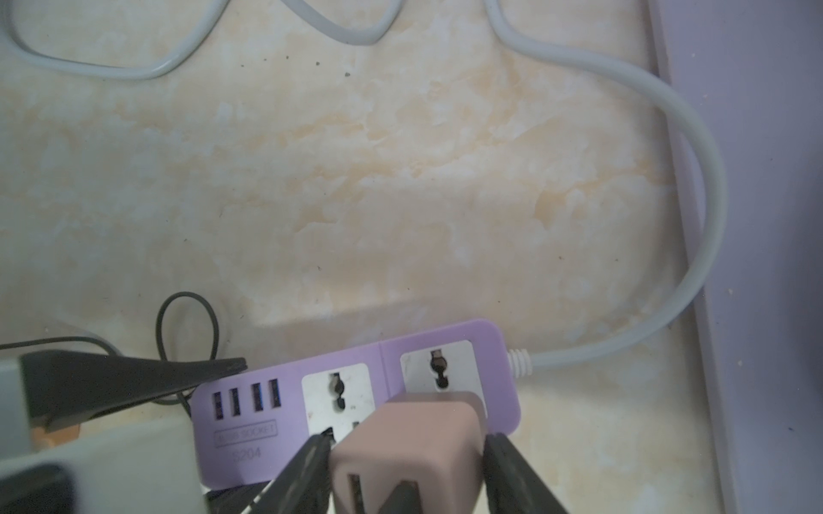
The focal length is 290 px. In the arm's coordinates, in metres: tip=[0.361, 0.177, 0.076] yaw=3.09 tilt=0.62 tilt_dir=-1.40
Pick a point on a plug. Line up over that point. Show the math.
Plug: at (414, 427)
Going straight down, the gripper lands at: (409, 428)
Error right in the picture ≈ 0.003 m
Error up in the picture ≈ 0.004 m
Picture right, in the arm's axes = (cos(yaw), sin(yaw)) = (cos(3.09), sin(3.09)) = (-0.999, 0.052)
Picture up, in the arm's axes = (-sin(yaw), cos(yaw)) = (-0.052, -0.999)
Move = error right × picture right + error up × picture up = 0.003 × (-0.999, 0.052) + 0.004 × (-0.052, -0.999) = (-0.003, -0.004) m
Target = tip + move = (0.361, 0.177) + (-0.003, -0.004) = (0.358, 0.173) m
Length of the move = √((-0.003)² + (-0.004)²) = 0.005 m
Lined up before moving (within 0.02 m)? 0.005 < 0.02, so yes
